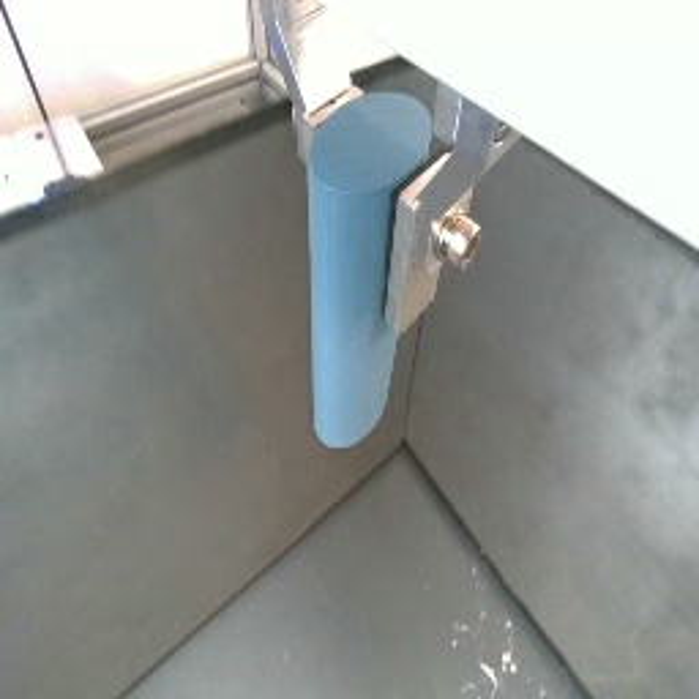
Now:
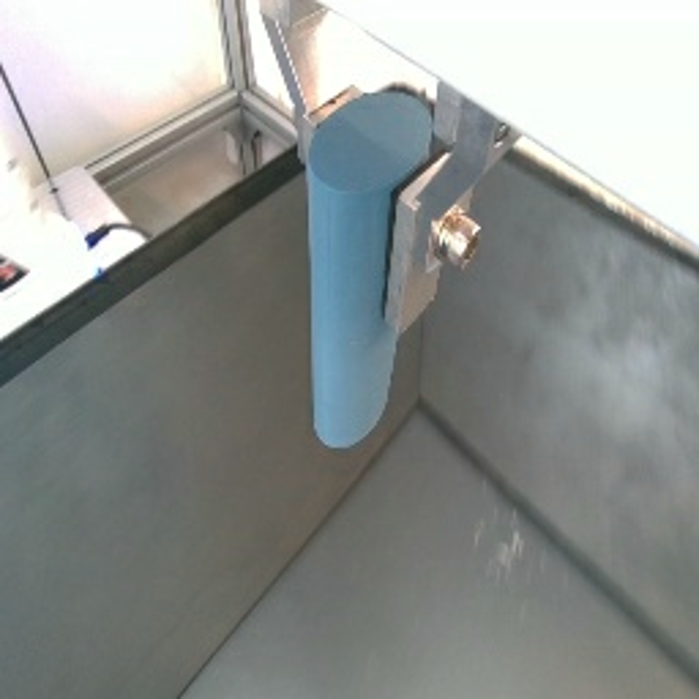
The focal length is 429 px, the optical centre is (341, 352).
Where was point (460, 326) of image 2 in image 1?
[463, 356]
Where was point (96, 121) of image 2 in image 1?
[102, 72]
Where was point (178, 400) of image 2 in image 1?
[64, 390]
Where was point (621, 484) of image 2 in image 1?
[665, 617]
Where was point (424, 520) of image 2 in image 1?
[388, 599]
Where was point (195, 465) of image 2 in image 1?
[80, 478]
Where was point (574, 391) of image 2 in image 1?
[607, 471]
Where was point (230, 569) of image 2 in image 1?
[119, 620]
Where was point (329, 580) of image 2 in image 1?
[252, 655]
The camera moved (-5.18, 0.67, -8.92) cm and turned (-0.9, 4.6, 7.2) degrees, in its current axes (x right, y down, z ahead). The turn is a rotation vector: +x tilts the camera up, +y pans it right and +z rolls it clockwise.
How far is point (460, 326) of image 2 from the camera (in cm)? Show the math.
Same point in image 1: (463, 356)
Lens distortion: small
With the camera's turn undone = (463, 356) rotated by (0.9, -4.6, -7.2) degrees = (426, 336)
Shift in x = 426 − 460 = -34 px
Pixels from centre = 426 − 341 = 85 px
Depth = (focal length × move right − pixels from centre × move ahead) ÷ shift = (429 × (-5.18) − 85 × (-8.92)) ÷ (-34) = (-2222.22 − (-758.2)) ÷ (-34) = -1464.02 ÷ (-34) = 43.1 cm
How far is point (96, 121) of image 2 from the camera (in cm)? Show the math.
Same point in image 1: (102, 72)
Lens distortion: small, but non-square pixels can throw off triangulation
Depth ≈ 71.4 cm
